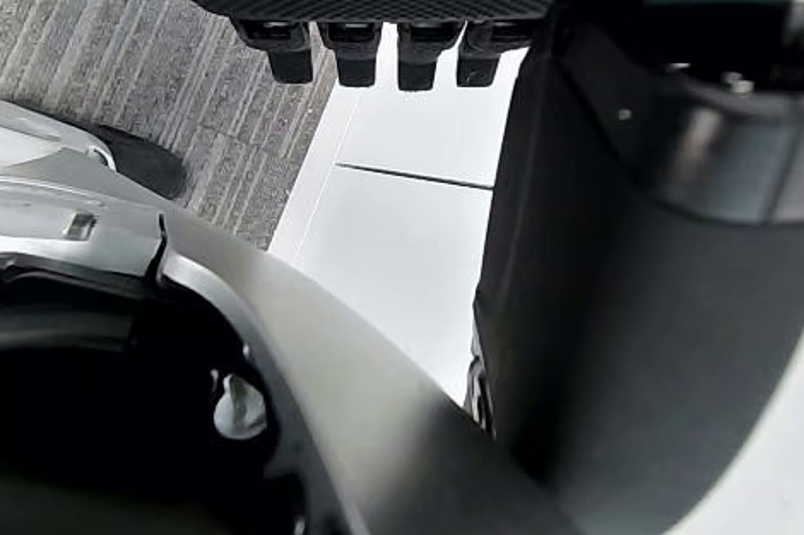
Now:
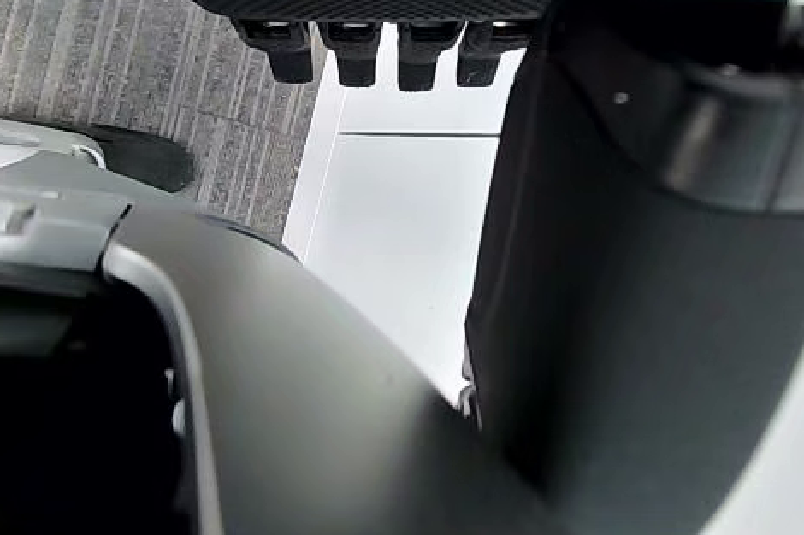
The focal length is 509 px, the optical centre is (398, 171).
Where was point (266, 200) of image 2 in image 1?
[253, 220]
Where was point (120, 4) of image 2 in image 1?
[141, 12]
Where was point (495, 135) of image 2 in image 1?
[492, 188]
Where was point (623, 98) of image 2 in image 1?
on the gripper
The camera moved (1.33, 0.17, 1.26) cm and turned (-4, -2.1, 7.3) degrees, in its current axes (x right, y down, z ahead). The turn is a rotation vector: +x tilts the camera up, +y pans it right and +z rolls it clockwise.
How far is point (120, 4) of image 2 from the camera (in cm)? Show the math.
Same point in image 1: (141, 12)
Lens distortion: small
Corrected for the turn = (141, 12) rotated by (4, 2.1, -7.3) degrees = (138, 9)
Shift in x = 138 - 120 = 18 px
Pixels from centre = 138 - 398 = -260 px
Depth = (focal length * move right - pixels from centre * move ahead) / shift = (509 * 1.33 - (-260) * 1.26) / 18 = (676.97 - (-327.6)) / 18 = 1004.57 / 18 = 55.8 cm
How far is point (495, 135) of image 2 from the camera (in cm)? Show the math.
Same point in image 1: (492, 188)
Lens distortion: small
Corrected for the turn = (492, 188) rotated by (4, 2.1, -7.3) degrees = (511, 139)
Shift in x = 511 - 495 = 16 px
Pixels from centre = 511 - 398 = 113 px
Depth = (focal length * move right - pixels from centre * move ahead) / shift = (509 * 1.33 - 113 * 1.26) / 16 = (676.97 - 142.38) / 16 = 534.59 / 16 = 33.4 cm
